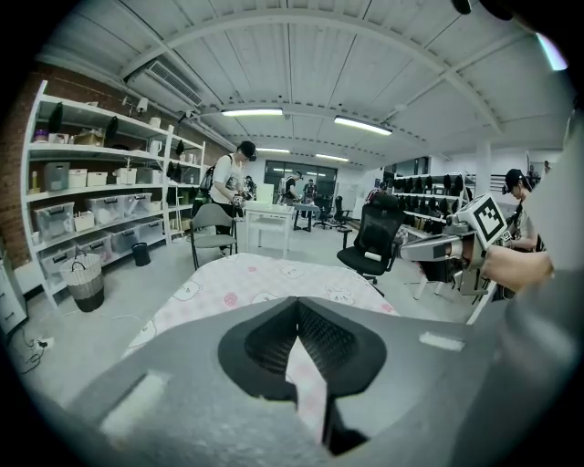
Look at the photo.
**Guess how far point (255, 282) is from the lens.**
Roughly 39cm.

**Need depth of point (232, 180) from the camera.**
Roughly 163cm.

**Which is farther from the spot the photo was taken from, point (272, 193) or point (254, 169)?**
Point (254, 169).

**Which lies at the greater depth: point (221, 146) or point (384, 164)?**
Point (384, 164).

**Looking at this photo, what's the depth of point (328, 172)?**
Roughly 503cm.

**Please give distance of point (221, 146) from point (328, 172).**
Roughly 401cm.

